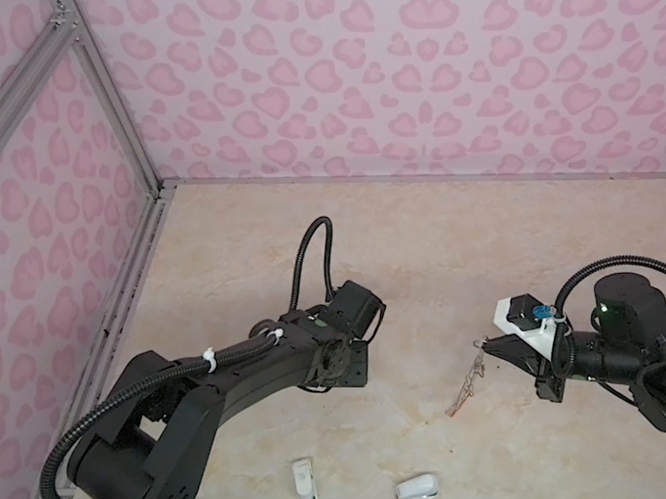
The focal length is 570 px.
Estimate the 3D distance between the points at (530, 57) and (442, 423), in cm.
65.7
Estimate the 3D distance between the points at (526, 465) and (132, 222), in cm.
90.7
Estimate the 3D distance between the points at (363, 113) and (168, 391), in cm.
74.1
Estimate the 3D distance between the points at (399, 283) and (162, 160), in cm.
58.0
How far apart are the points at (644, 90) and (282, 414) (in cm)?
88.2
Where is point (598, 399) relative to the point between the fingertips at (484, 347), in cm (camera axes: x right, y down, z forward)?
12.9, 5.2, -5.3
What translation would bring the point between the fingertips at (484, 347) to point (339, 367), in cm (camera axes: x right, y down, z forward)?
-18.5, 1.9, -3.2
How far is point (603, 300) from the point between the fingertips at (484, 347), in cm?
19.1
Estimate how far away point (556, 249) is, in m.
1.114
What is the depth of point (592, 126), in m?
1.162
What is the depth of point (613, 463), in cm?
85.6
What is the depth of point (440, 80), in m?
1.077
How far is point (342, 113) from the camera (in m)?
1.134
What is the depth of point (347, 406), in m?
0.915
